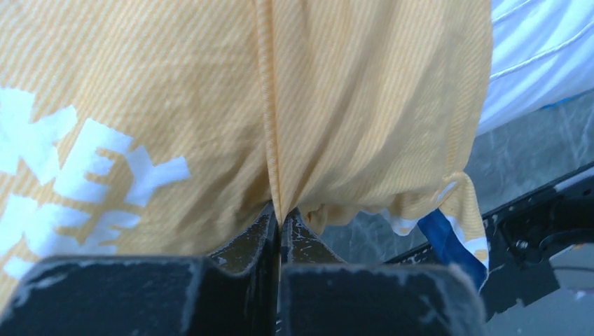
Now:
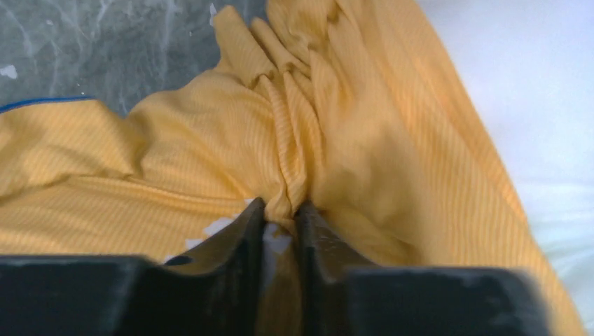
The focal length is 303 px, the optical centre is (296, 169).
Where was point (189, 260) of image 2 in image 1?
on the gripper
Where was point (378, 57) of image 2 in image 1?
out of view
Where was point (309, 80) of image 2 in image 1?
out of view
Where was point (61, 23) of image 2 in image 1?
out of view
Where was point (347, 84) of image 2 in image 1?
out of view
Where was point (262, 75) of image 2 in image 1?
out of view
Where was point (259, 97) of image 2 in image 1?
out of view
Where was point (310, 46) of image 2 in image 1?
out of view
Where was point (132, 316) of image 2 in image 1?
on the gripper
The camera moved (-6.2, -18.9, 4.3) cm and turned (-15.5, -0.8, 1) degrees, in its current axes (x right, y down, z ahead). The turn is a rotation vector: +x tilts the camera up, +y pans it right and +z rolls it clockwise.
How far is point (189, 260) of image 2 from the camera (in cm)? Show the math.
In image 1: it moves with the camera, so can't triangulate
Depth ≈ 7.3 cm
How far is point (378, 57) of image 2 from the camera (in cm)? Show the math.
In image 1: out of view, so can't triangulate
Depth ≈ 15.7 cm
